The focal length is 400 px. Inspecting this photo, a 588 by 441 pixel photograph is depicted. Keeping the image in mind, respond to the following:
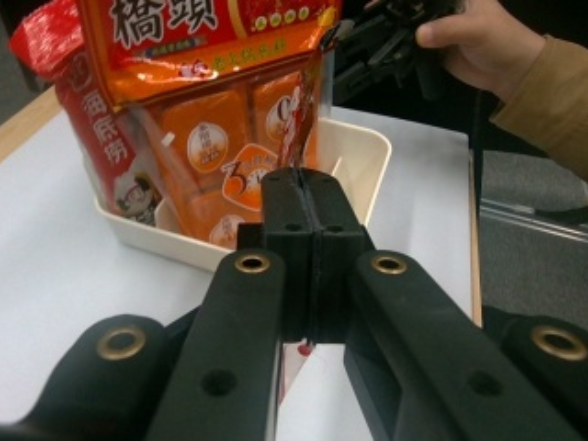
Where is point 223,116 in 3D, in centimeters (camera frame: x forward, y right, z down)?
(28.2, -5.1, -7.4)

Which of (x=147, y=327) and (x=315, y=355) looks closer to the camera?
(x=147, y=327)

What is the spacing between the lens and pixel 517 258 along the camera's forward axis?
1.258m

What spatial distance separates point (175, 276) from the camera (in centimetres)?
34.4

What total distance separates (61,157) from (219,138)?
0.256m

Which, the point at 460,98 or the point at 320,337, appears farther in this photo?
the point at 460,98

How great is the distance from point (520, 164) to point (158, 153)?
1.632 m

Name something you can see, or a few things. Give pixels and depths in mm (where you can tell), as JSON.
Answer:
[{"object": "bin", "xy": [359, 155], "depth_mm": 374}, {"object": "packet", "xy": [304, 101]}]

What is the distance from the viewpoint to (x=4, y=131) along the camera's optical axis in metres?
0.483

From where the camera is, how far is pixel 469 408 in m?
0.049

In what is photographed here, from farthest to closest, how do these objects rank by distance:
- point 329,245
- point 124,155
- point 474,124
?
point 474,124 → point 124,155 → point 329,245

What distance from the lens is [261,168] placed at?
1.062ft

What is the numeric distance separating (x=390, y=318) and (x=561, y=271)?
4.650 feet

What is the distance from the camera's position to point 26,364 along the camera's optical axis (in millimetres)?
282

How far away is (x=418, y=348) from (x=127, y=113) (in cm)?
24.6

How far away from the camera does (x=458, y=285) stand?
0.367 m

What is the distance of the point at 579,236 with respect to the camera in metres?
1.338

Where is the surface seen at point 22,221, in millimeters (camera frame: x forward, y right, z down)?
(370, -264, 1)
